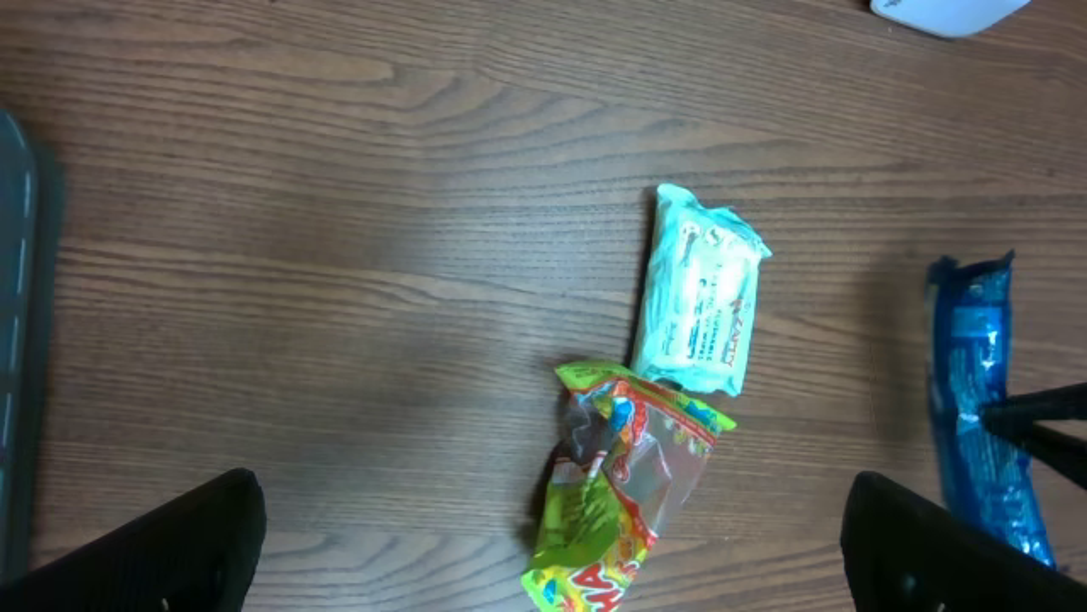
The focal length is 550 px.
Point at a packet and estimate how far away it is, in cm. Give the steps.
Location: (692, 342)
Opposite edges: (690, 389), (716, 209)
Size in pixels = √((716 - 690)² + (389 - 209)²) = 182 px
True size ≈ 11.3 cm
Distance = focal length · true size / size in pixels = 550 · 11.3 / 182 = 34.1 cm
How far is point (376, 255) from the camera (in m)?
0.329
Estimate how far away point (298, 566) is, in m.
0.331
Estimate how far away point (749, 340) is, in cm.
34.8
